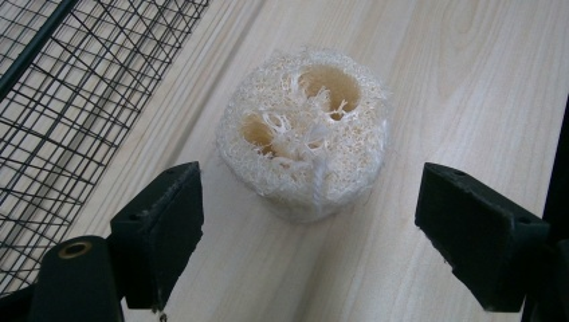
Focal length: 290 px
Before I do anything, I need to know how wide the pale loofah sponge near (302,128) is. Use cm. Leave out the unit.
6
